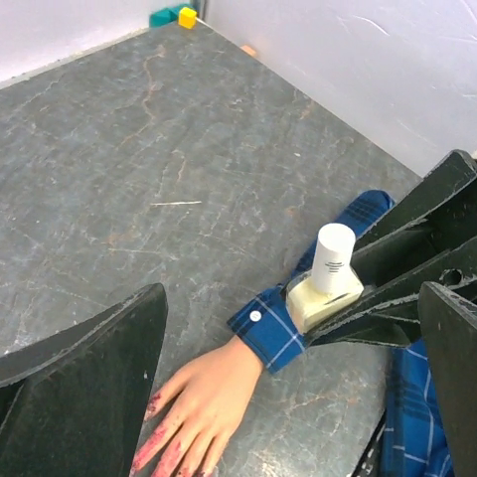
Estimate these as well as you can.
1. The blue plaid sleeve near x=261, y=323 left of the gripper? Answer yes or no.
Yes.
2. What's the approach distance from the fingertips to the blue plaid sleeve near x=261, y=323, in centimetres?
15.8
